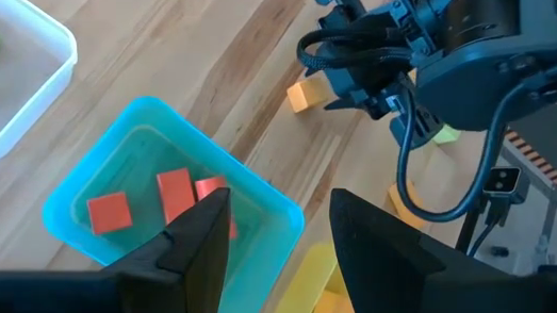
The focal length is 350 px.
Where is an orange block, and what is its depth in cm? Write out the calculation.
Location: (109, 207)
Endpoints: (105, 196), (113, 230)
Apparent size = √((113 - 105)² + (230 - 196)²) = 35 px
Real size ≈ 3.0 cm
Depth = focal length × real size / apparent size = 350 × 3.0 / 35 = 30.0 cm
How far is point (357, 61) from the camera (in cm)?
25.7
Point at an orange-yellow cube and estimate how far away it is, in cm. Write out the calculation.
Location: (308, 93)
Endpoints: (302, 80), (313, 105)
Apparent size = √((313 - 302)² + (105 - 80)²) = 27 px
Real size ≈ 3.1 cm
Depth = focal length × real size / apparent size = 350 × 3.1 / 27 = 40.2 cm
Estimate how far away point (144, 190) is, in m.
0.333
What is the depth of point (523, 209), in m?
1.903
